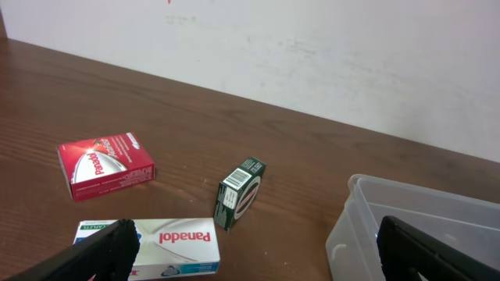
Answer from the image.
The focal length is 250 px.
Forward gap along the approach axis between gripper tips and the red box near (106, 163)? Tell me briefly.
About 177 millimeters along the axis.
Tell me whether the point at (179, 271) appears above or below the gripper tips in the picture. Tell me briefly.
The point at (179, 271) appears below the gripper tips in the picture.
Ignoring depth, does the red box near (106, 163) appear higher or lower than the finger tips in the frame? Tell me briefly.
In the frame, the red box near (106, 163) appears higher than the finger tips.
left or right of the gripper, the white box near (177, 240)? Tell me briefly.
Left, as far as I can tell.
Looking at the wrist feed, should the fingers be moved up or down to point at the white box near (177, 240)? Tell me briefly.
Down in the wrist-cam view.
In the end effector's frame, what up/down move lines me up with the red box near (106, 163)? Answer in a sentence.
The gripper should go 78 millimeters down.
